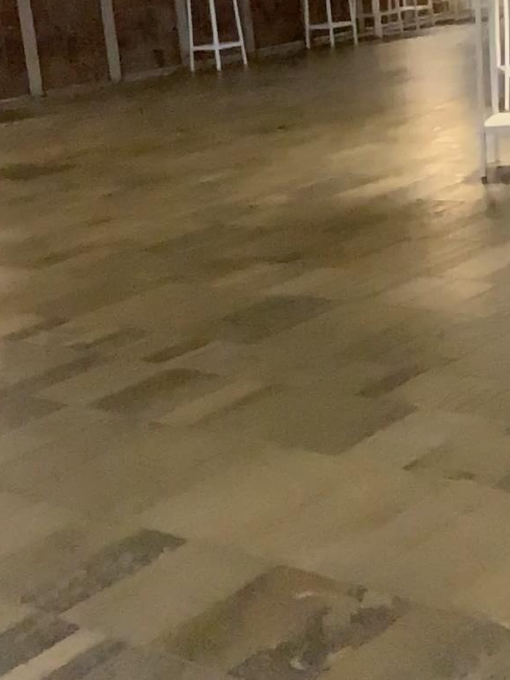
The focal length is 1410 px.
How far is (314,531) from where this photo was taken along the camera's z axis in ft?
11.6

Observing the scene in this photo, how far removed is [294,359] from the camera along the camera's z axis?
193 inches

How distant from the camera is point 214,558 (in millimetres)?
3440

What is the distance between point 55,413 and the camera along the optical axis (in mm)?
4604

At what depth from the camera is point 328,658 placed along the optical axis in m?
2.92

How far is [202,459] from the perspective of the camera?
4.09 metres
